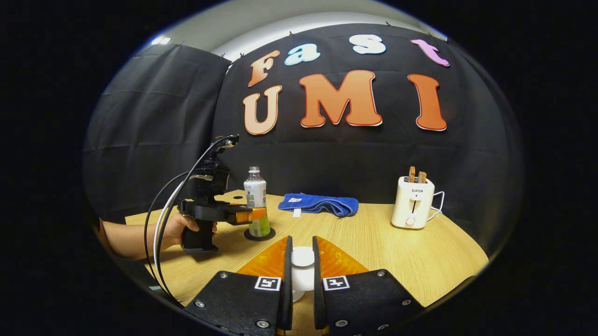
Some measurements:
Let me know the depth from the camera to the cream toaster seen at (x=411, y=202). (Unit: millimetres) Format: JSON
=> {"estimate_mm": 307}
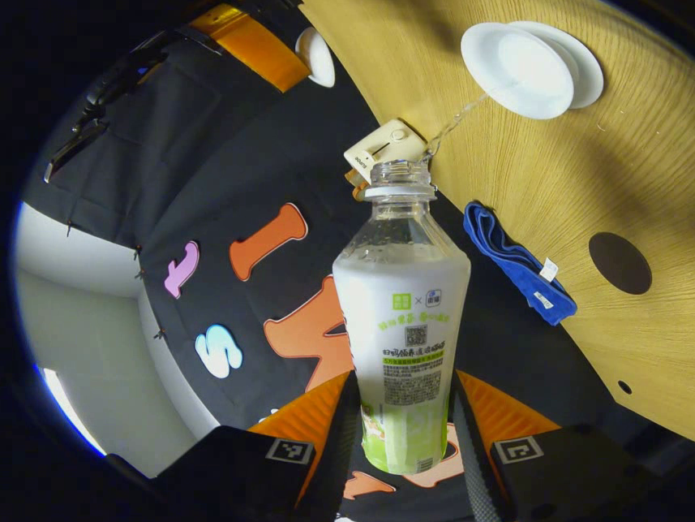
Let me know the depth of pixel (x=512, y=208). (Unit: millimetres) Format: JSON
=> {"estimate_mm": 333}
